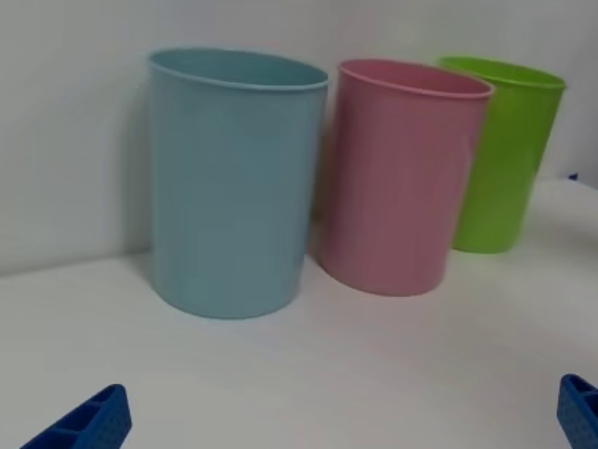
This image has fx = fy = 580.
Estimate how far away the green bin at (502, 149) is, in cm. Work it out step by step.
Real span ≈ 23.8 cm
Edges: (501, 62), (501, 253)
Span in the image = 253 − 62 = 191 px
Distance from the camera = focal length × real span ÷ span in the image = 580 × 23.8 ÷ 191 = 72.3 cm
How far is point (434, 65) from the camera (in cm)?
69.7
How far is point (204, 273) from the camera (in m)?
0.498
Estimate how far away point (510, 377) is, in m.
0.494
